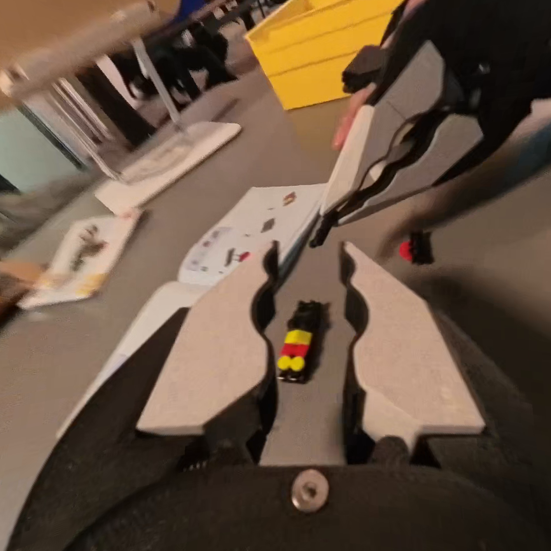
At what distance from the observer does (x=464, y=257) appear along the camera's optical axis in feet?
0.604

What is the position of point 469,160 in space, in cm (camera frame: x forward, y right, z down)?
(17.6, 11.9, -6.9)

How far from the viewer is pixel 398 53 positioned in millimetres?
150

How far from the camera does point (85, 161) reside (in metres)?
3.906

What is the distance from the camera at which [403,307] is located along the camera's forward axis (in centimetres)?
9.1

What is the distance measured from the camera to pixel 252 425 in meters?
0.071

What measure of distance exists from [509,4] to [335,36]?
26.9 centimetres

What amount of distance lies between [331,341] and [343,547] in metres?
0.147

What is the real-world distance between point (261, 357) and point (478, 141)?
0.184 meters

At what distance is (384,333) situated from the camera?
83 millimetres

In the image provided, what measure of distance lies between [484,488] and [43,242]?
58.8 centimetres

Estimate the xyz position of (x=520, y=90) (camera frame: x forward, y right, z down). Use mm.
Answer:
(159, 138, -103)

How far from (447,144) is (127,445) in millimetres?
200

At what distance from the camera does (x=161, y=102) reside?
14.616 ft

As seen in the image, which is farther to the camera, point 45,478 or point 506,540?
point 45,478

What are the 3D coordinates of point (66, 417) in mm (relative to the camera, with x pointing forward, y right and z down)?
(241, -143, 100)

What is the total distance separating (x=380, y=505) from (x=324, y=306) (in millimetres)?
162

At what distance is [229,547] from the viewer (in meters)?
0.045

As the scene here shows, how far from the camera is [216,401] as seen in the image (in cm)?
7.0
